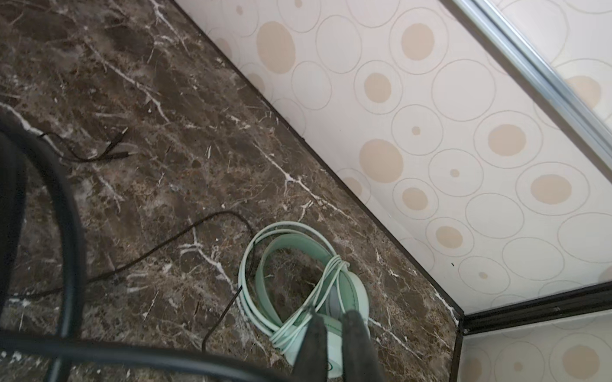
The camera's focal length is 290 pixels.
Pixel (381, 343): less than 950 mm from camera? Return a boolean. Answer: true
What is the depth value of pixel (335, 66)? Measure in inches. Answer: It's about 22.7 in away.
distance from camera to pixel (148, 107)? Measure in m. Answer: Depth: 0.537 m.
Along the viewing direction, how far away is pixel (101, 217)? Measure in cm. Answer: 43.6 cm, roughly.
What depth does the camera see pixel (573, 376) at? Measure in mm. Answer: I'd say 477 mm.
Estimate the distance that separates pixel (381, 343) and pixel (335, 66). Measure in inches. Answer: 20.0 in or so.
